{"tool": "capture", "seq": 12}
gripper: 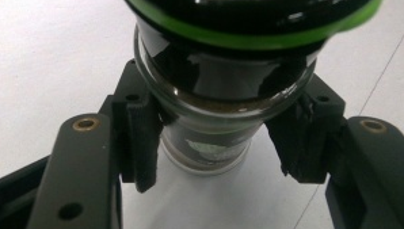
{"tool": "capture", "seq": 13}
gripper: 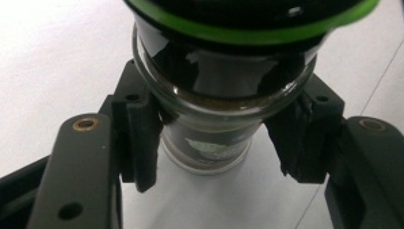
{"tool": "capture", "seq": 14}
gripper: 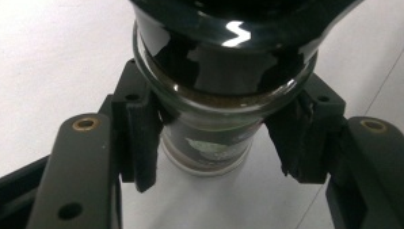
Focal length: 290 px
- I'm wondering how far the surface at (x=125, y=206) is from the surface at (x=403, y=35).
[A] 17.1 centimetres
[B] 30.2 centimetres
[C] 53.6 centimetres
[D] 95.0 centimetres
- [A]
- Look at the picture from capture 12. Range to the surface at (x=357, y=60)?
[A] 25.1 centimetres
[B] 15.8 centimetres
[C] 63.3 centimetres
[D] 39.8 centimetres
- [B]
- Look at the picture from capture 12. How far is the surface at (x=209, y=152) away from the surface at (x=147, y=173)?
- 2.5 centimetres
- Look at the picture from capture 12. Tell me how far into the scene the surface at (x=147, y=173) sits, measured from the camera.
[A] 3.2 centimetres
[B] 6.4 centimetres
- [B]
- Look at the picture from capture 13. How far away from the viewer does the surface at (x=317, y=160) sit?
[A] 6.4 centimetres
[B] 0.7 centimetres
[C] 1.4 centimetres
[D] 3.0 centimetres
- [A]
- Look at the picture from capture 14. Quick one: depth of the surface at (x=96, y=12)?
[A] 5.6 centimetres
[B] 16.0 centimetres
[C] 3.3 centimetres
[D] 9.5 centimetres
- [B]
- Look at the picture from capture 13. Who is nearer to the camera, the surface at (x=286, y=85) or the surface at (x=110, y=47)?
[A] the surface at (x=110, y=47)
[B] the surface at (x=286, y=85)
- [B]
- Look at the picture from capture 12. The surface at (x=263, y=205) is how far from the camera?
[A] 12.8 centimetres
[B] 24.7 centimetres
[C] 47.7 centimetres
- [A]
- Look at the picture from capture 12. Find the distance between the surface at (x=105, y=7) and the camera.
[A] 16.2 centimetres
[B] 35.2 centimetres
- [A]
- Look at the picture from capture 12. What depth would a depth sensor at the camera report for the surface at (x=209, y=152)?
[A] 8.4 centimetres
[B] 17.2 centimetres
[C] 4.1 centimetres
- [A]
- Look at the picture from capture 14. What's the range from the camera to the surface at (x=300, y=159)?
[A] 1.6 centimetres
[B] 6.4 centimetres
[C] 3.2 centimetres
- [B]
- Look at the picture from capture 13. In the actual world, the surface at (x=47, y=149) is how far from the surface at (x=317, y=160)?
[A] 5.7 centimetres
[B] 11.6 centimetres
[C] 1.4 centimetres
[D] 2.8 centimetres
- [B]
